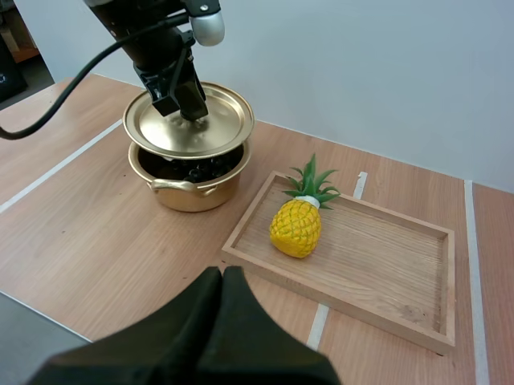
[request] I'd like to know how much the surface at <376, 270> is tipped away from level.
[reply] 1°.
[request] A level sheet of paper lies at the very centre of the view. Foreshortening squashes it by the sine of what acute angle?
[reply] 46°.
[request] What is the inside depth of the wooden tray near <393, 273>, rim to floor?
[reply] 1.6 cm.
